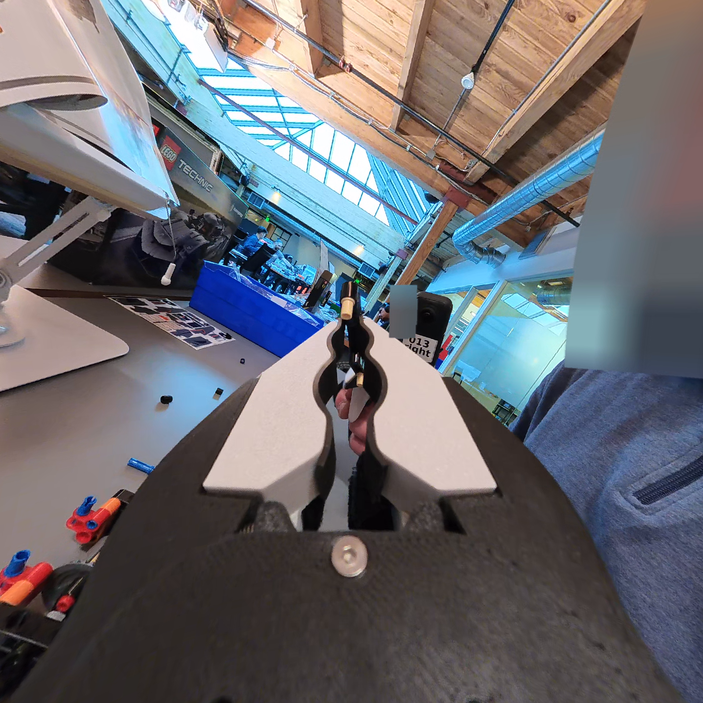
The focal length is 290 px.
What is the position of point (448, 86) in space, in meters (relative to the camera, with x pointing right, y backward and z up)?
(1.054, -3.211, 2.880)

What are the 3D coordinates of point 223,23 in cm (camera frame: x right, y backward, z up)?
(-151.1, -349.3, 387.8)

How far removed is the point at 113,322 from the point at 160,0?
500.1 centimetres

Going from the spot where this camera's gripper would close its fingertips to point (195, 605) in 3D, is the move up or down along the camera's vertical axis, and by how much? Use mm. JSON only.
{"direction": "down", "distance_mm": 53}

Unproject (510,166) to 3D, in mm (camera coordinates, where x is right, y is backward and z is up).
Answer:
(2003, -3714, 2335)

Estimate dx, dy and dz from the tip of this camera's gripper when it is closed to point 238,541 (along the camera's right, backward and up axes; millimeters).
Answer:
(-20, 101, -48)

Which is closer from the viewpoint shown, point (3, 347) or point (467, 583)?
point (467, 583)

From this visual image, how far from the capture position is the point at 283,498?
0.217 feet

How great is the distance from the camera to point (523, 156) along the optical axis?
11.391 feet

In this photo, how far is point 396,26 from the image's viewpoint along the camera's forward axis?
2925mm

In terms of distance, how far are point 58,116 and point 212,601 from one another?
0.936 feet

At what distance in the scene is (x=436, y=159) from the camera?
4.094 metres

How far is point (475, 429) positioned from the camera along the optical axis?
77 mm

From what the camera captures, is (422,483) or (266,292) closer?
(422,483)

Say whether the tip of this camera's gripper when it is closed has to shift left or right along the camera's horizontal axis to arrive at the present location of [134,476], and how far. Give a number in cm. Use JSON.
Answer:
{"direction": "left", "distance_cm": 15.5}

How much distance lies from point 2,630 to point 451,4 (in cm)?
392.9

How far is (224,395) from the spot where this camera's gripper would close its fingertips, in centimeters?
28.9

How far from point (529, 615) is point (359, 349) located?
0.326ft

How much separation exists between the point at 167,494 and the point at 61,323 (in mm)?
379

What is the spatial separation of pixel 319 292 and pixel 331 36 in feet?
11.667

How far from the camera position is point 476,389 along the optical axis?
4.280m

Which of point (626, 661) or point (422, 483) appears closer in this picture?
point (626, 661)

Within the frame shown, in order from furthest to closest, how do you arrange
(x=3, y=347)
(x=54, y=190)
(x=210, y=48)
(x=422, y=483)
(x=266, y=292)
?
(x=210, y=48) → (x=54, y=190) → (x=266, y=292) → (x=3, y=347) → (x=422, y=483)

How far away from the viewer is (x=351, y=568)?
0.169ft

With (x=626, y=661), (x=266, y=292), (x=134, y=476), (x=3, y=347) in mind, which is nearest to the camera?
(x=626, y=661)

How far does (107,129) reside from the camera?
0.242 m

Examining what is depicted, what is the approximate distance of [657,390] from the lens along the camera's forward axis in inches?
10.17
